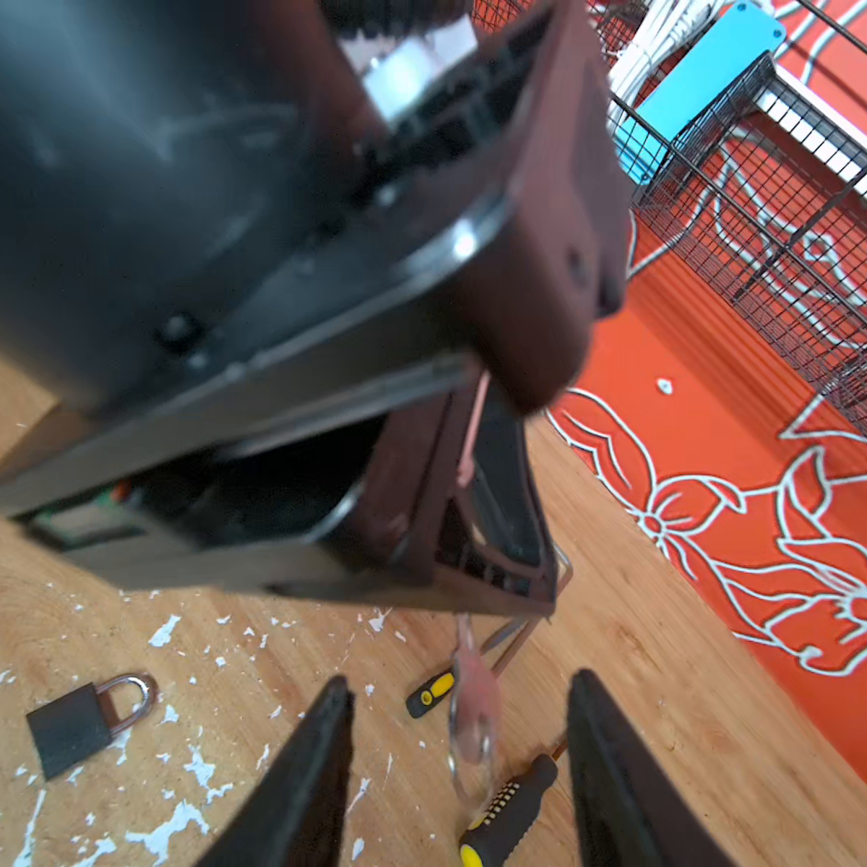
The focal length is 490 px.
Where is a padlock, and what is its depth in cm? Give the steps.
Position in the image: (71, 730)
Opposite edges: (77, 689), (108, 745)
Size in pixels = √((108 - 77)² + (745 - 689)²) = 64 px
True size ≈ 3.2 cm
Depth = focal length · true size / size in pixels = 490 · 3.2 / 64 = 24.5 cm
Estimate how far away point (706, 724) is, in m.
0.482
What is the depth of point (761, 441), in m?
0.541
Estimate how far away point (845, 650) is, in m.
0.549
